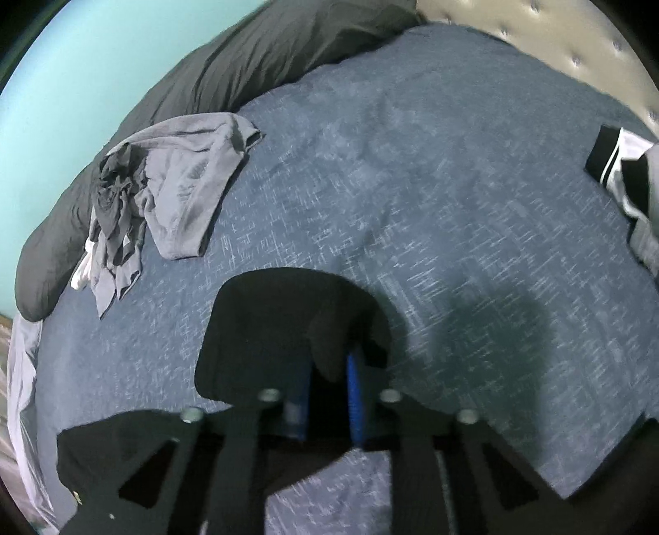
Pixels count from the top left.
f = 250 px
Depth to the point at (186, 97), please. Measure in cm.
39.1 centimetres from the camera.
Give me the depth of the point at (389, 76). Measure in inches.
It's roughly 12.7 inches from the lens.
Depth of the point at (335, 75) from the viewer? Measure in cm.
Roughly 38.2 centimetres from the viewpoint.
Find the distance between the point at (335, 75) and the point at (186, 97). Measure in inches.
roughly 13.2 inches
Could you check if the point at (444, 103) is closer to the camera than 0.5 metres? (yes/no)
yes
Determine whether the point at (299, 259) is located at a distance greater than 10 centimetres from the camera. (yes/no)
yes
